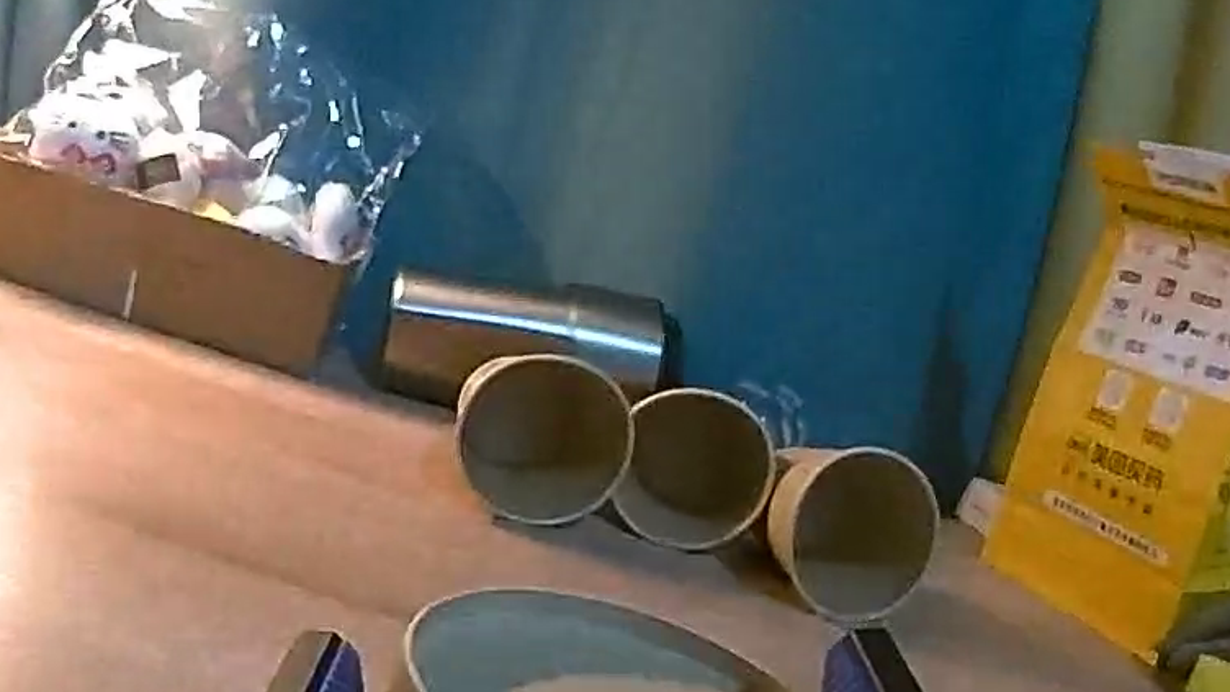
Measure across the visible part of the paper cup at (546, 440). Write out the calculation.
Real size: about 7.5 cm
Edges: (455, 440), (632, 440)
Apparent size = 632 - 455 = 177 px
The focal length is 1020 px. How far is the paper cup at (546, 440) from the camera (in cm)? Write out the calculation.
Depth = focal length * real size / apparent size = 1020 * 7.5 / 177 = 43.2 cm
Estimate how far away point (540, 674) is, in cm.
11.6
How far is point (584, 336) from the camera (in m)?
0.559
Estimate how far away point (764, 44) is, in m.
0.610
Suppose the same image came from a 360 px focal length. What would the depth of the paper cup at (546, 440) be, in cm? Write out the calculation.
Depth = focal length * real size / apparent size = 360 * 7.5 / 177 = 15.3 cm
